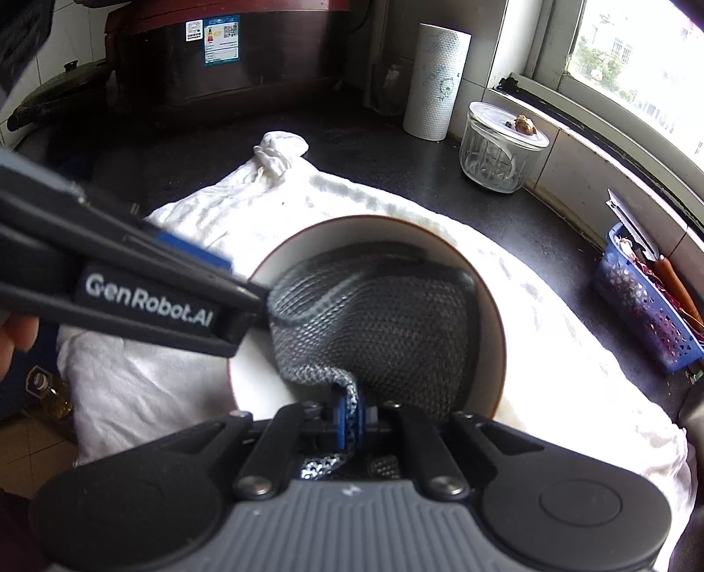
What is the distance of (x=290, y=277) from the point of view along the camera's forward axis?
12.9 centimetres

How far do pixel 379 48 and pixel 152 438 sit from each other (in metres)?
0.608

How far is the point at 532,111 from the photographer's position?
0.326m

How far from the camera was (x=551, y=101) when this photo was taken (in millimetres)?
329

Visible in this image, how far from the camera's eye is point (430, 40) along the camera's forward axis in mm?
316

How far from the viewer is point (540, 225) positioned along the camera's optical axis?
323 millimetres

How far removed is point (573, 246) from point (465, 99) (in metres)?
0.272

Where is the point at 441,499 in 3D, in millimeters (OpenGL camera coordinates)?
(17, -35, -52)

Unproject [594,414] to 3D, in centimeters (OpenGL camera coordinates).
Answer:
(17.5, -7.5, -18.0)

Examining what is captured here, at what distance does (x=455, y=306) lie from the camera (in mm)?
113

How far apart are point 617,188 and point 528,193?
12.6 centimetres

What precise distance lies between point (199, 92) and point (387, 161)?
27.0cm

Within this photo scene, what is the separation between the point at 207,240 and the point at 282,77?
12.33 inches

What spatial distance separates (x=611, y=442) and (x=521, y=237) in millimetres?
220

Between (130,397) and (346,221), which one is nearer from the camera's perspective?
(346,221)

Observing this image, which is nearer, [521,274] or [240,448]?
[240,448]

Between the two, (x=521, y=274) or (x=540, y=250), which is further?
(x=540, y=250)

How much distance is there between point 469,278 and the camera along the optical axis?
0.110m

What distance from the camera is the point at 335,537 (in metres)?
0.041

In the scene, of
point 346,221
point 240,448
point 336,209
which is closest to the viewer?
point 240,448

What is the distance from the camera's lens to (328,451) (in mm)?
91

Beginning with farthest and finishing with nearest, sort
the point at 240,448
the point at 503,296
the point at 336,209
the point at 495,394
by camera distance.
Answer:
the point at 336,209
the point at 503,296
the point at 495,394
the point at 240,448

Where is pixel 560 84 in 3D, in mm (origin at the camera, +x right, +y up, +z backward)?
(316, 343, -330)
